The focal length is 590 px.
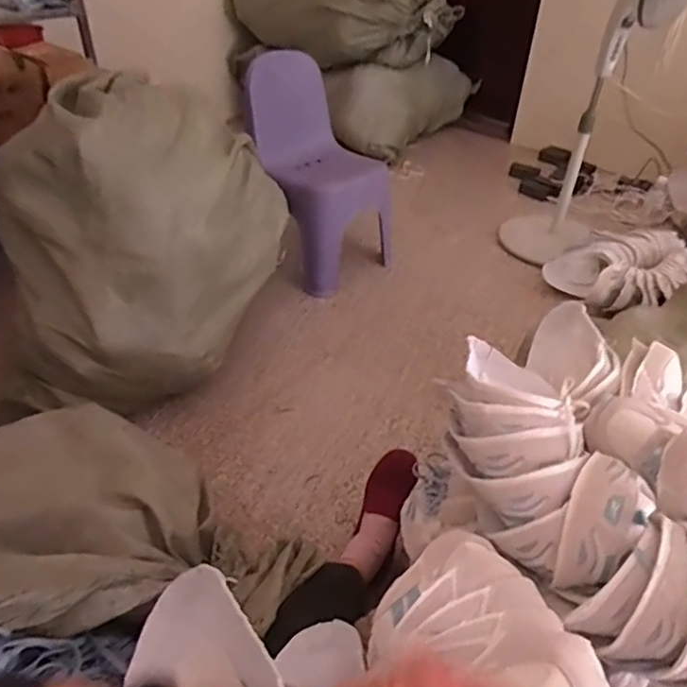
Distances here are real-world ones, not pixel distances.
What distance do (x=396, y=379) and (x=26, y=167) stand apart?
34.82 inches

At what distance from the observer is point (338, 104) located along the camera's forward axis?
7.288ft

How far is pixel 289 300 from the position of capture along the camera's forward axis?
5.503ft

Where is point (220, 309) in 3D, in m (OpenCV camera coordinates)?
(-0.270, -0.074, 1.314)

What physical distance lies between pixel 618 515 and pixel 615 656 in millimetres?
137

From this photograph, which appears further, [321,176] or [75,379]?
[321,176]

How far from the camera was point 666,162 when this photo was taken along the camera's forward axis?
2.203 metres

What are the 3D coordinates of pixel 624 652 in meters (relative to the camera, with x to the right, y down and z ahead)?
(0.276, 0.304, 0.562)

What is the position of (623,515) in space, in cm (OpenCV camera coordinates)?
(29.6, 18.2, 61.0)

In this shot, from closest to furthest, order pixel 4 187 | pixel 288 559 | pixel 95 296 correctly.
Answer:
pixel 288 559 → pixel 4 187 → pixel 95 296

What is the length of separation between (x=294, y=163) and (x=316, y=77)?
22.2cm

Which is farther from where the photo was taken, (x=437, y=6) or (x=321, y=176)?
(x=437, y=6)

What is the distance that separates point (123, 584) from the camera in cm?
67.3

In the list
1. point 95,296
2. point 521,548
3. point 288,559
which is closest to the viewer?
point 521,548

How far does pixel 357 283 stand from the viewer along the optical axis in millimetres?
1771

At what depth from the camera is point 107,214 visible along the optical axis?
1137mm

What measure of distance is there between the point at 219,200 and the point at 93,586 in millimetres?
778

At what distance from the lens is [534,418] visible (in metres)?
0.687

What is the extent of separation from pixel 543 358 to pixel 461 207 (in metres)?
1.305

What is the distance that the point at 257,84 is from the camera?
1.417 m

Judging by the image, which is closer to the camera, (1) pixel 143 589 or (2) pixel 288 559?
(1) pixel 143 589

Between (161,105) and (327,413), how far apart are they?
2.366 feet

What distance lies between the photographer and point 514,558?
668 mm
